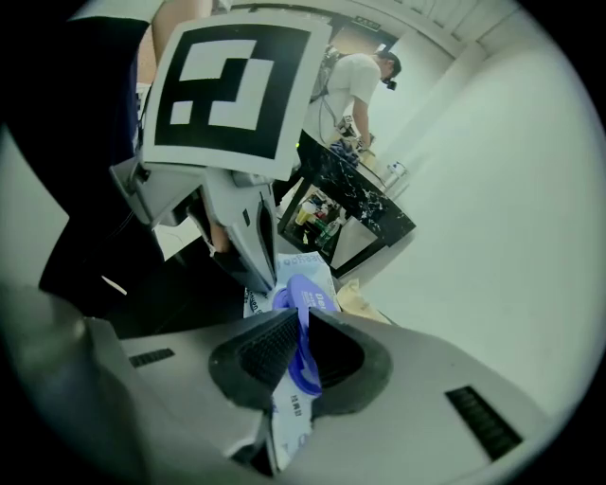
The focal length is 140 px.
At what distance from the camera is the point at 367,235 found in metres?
0.843

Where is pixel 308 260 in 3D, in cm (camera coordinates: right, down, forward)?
(0.7, 2.7, 18.4)

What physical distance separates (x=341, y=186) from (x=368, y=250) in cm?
33.6

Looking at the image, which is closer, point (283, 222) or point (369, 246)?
point (369, 246)

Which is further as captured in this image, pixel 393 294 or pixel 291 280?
pixel 393 294

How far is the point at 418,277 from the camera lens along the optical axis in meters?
0.370

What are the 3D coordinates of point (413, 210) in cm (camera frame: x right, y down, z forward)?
(53.0, -14.2, 57.6)

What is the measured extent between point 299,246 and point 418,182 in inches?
30.95

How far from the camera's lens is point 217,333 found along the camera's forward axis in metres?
0.047

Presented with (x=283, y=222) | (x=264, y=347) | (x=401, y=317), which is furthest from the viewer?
(x=283, y=222)

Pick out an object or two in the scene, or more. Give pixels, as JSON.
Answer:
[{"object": "purple lid", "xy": [305, 323]}]

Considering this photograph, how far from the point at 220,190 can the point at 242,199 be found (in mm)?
25

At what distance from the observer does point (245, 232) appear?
10.2cm

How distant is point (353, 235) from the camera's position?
105.1 centimetres

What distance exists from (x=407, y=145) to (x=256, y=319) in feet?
5.105

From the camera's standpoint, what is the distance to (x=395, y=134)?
39.79 inches

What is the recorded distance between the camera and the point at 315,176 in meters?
0.529

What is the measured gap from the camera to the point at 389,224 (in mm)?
520
